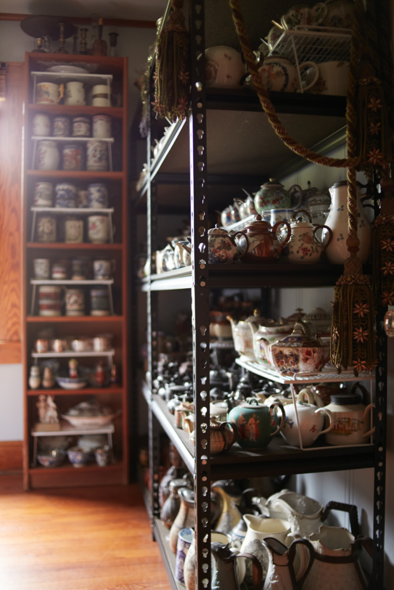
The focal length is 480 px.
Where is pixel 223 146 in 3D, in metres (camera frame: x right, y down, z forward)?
(0.09, -0.52, 1.68)

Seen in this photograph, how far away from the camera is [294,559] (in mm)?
1331

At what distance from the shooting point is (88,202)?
9.14 ft

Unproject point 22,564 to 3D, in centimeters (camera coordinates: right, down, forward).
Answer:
(-68, 105, 187)

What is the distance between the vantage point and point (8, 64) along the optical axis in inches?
110

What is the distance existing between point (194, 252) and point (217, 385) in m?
0.86

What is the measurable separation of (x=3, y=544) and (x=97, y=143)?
6.77 ft

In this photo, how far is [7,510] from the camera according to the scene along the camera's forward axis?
2359mm

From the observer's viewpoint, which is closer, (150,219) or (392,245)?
(392,245)

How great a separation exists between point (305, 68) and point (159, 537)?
1768 millimetres

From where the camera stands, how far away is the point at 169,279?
1674 mm

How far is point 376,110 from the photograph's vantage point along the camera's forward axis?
3.89 ft

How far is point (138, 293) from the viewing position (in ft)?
9.87

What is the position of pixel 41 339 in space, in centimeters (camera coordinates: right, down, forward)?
(-87, 25, 269)

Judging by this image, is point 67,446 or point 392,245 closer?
point 392,245

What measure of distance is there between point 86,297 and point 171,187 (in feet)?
3.20

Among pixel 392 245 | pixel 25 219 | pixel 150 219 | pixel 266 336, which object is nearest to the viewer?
pixel 392 245

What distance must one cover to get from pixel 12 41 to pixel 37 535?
2.66 m

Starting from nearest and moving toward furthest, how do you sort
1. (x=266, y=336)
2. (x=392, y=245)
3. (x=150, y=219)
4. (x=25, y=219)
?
(x=392, y=245) < (x=266, y=336) < (x=150, y=219) < (x=25, y=219)

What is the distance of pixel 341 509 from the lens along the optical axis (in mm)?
1476

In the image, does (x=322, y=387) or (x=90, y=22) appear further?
(x=90, y=22)

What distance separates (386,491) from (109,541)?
1244mm

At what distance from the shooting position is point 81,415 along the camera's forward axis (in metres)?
2.68
